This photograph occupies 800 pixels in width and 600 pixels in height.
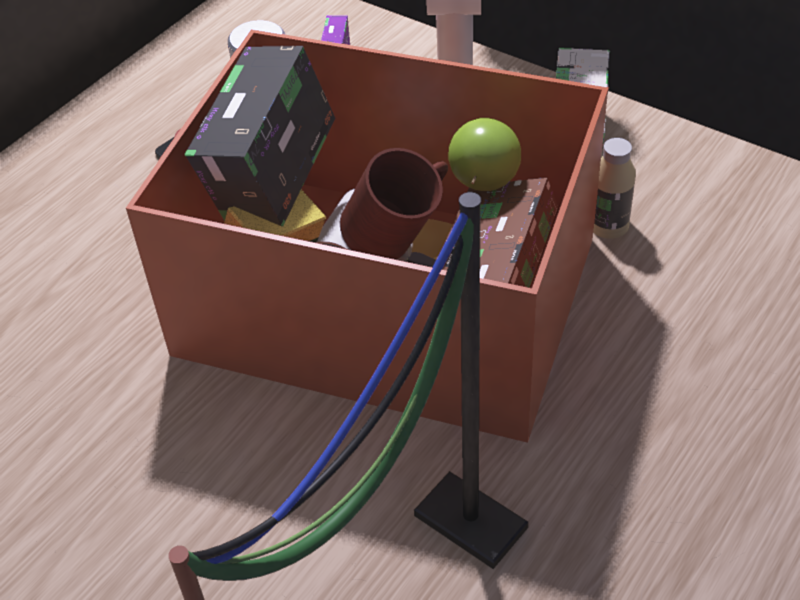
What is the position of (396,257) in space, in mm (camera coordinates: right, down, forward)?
(-4, -44, 1230)

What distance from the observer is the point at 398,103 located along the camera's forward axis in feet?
4.314

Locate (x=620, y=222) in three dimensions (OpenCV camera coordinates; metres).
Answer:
(0.253, -0.089, 1.360)

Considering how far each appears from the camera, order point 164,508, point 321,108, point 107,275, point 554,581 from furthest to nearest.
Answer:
point 107,275 → point 321,108 → point 164,508 → point 554,581

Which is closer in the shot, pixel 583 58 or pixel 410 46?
pixel 583 58

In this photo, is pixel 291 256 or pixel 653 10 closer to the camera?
pixel 291 256

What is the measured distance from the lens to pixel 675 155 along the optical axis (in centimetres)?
147.0

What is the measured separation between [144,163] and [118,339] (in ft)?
0.967

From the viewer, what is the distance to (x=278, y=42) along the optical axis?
130.7cm

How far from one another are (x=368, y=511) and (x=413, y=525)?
46 mm

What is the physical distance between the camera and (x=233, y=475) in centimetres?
117.8

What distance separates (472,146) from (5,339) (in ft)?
1.843

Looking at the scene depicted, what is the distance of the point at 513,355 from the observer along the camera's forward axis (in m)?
1.096

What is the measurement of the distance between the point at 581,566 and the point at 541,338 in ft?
0.701

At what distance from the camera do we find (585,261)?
1352 millimetres

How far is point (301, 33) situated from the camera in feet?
5.514

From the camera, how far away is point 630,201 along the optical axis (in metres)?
1.346
